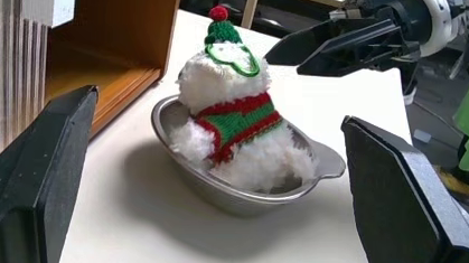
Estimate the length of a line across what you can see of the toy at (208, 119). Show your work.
True size ≈ 8.0 cm
Edges: (171, 138), (266, 91)
Size in the image = √((266 - 171)² + (138 - 91)²) = 106 px
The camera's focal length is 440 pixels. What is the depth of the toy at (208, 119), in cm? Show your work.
Depth = focal length · true size / size in the image = 440 · 8.0 / 106 = 33.2 cm
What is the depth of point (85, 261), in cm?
26.8
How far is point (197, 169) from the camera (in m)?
0.304
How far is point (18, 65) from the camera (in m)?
0.228
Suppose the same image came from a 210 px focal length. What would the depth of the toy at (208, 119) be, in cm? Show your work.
Depth = focal length · true size / size in the image = 210 · 8.0 / 106 = 15.8 cm
